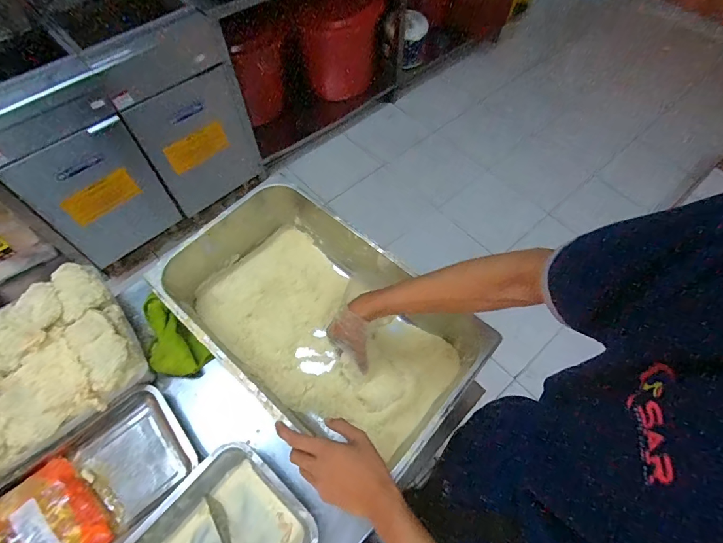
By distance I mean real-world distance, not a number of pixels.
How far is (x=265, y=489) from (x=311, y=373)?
0.20 m

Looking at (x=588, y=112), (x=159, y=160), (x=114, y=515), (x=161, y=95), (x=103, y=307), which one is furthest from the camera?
(x=159, y=160)

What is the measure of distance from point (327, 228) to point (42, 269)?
158.6 centimetres

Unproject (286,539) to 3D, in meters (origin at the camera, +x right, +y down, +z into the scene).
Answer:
(-0.116, 0.415, 0.606)

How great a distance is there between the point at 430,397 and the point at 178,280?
1.679ft

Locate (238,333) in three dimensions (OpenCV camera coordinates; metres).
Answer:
(-0.235, 0.118, 0.747)

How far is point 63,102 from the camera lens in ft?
3.99

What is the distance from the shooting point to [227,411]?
709 mm

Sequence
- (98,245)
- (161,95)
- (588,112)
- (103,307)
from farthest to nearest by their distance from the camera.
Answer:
(98,245) > (161,95) > (103,307) > (588,112)

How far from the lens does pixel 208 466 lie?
60.9 cm

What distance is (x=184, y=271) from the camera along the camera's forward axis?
2.414 ft

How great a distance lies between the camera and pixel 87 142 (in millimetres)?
1374

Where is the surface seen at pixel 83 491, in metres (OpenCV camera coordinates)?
(-0.443, 0.351, 0.623)

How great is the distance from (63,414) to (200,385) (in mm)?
205

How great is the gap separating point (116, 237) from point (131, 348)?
1.34 meters

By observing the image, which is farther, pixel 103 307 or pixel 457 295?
pixel 103 307

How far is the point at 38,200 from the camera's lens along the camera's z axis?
1.52 meters

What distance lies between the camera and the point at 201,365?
0.73m

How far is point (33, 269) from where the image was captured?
1667mm

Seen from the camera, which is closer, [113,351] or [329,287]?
[113,351]

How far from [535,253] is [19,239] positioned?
192.1cm

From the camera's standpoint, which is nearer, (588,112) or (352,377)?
(588,112)

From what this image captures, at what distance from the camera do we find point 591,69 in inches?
14.96
